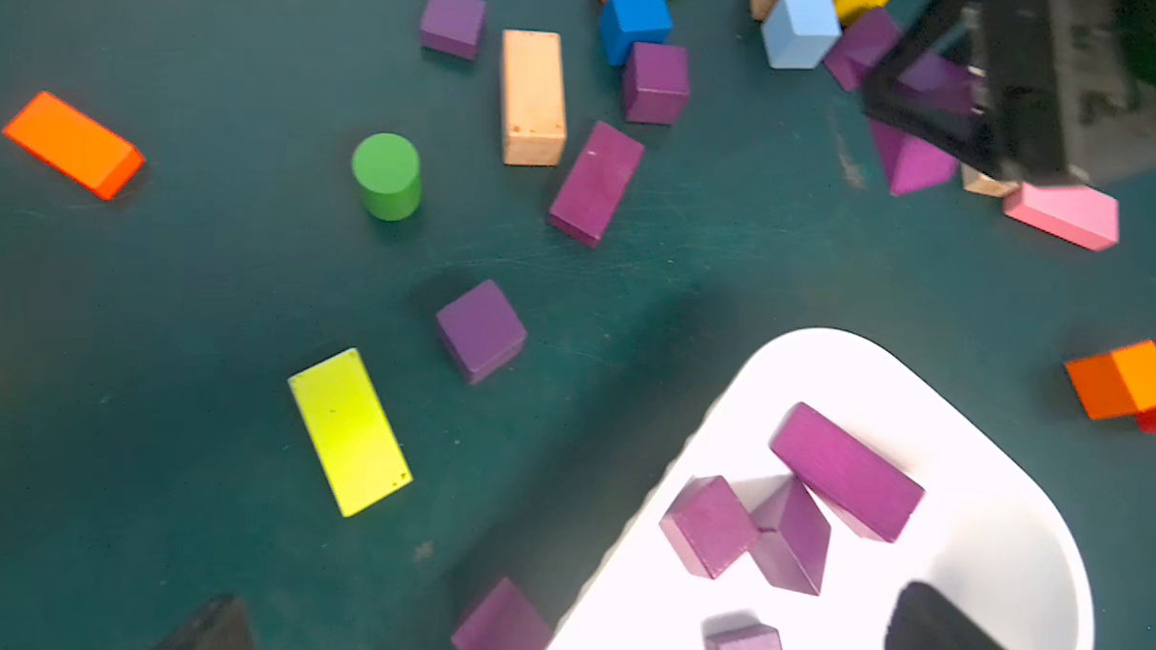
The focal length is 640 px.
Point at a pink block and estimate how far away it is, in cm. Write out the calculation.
Location: (1077, 212)
Edge pixels: (1018, 190), (1118, 230)
Span in the image = √((1118 − 1018)² + (230 − 190)²) = 108 px
Real span ≈ 6.3 cm
Distance from the camera = focal length × real span / span in the image = 640 × 6.3 / 108 = 37.3 cm
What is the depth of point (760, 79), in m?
0.38
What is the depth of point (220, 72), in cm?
32.5
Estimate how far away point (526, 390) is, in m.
0.30
